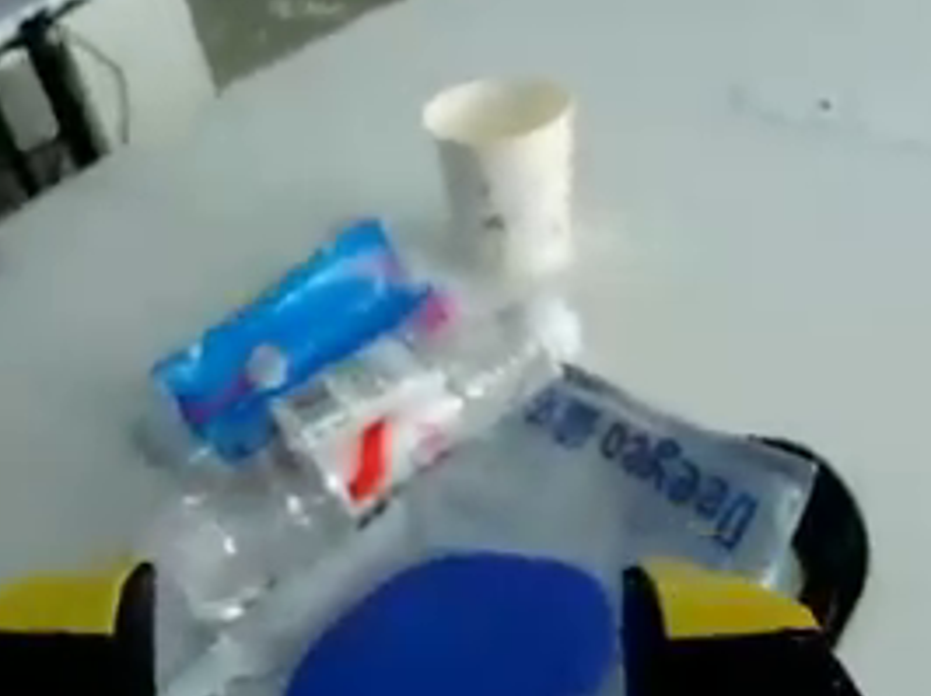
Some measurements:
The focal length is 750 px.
Is the width of the paper cup seen at [509, 236] above 3 inches?
No
How long is the paper cup seen at [509, 236] in reality? Roughly is fine.
Roughly 4 inches at its longest.
